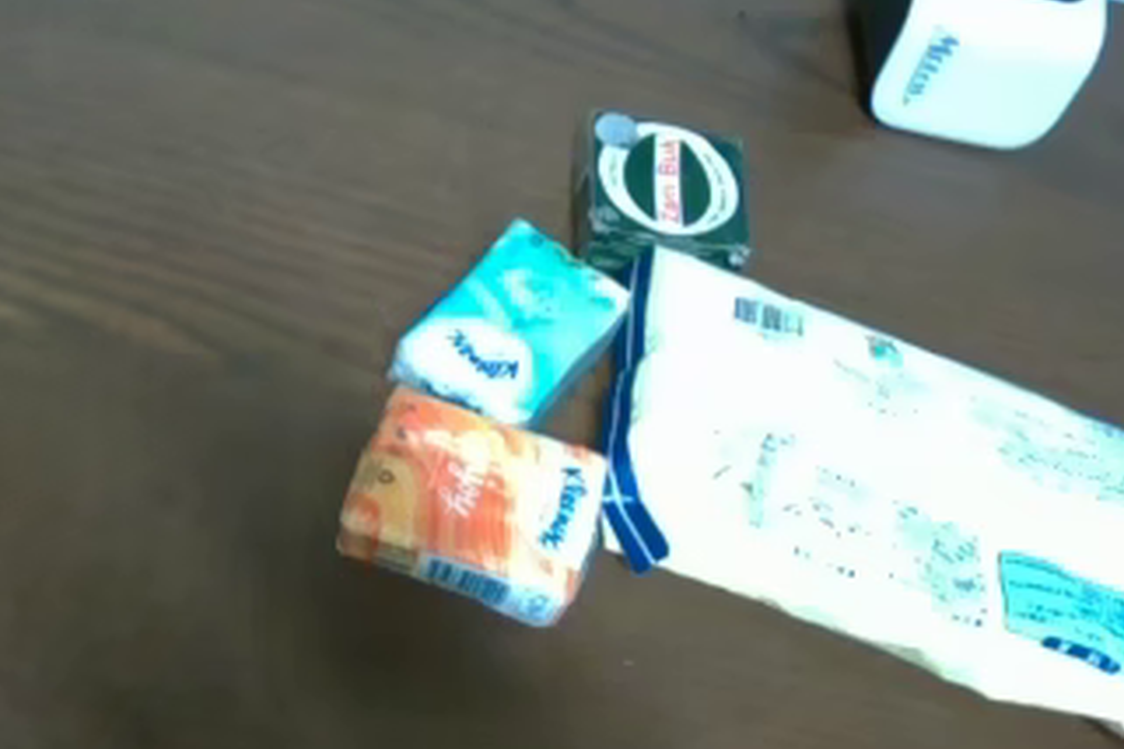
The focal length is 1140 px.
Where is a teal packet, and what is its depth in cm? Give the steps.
Pixel: (516, 330)
Edge pixels: (456, 288), (570, 386)
Size in pixels = √((570 - 456)² + (386 - 288)²) = 150 px
True size ≈ 5.0 cm
Depth = focal length · true size / size in pixels = 1140 · 5.0 / 150 = 38.0 cm
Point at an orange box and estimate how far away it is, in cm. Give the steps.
Pixel: (470, 512)
Edge pixels: (358, 464), (588, 548)
Size in pixels = √((588 - 358)² + (548 - 464)²) = 245 px
True size ≈ 7.4 cm
Depth = focal length · true size / size in pixels = 1140 · 7.4 / 245 = 34.4 cm
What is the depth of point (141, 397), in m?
0.373
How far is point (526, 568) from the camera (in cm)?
34.3
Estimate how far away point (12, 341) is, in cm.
37.3
